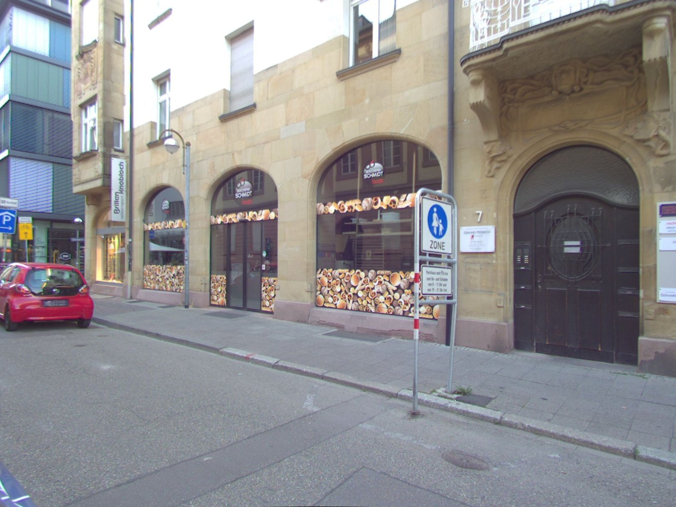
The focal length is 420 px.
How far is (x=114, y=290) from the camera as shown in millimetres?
15424

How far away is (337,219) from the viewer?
9880 mm

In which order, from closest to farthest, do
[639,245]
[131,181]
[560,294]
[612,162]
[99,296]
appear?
1. [639,245]
2. [560,294]
3. [612,162]
4. [131,181]
5. [99,296]

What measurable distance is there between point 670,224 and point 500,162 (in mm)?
2235

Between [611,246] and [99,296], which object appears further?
[99,296]

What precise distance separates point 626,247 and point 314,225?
18.1 feet

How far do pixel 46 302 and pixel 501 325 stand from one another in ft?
29.6

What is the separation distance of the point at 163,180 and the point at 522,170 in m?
10.6

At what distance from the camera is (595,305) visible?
5972mm

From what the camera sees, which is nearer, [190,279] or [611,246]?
[611,246]

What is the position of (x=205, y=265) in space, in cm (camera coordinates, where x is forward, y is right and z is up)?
(1169, -373, -33)

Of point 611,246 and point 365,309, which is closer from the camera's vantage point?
point 611,246

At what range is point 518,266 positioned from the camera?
6.68 meters

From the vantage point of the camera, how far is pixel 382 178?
8130 millimetres

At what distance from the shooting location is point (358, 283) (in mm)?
8465

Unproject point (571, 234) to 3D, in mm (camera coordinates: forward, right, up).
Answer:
(6254, 3369, 274)

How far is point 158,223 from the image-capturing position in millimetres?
14808

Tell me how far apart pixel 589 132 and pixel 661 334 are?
8.74 feet

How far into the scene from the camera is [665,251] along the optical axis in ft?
17.3

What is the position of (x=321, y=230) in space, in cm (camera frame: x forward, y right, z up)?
(930, -38, 51)

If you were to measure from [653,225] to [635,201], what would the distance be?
1.48 feet

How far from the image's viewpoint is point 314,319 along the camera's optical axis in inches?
349

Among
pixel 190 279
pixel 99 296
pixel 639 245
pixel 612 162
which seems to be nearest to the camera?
pixel 639 245
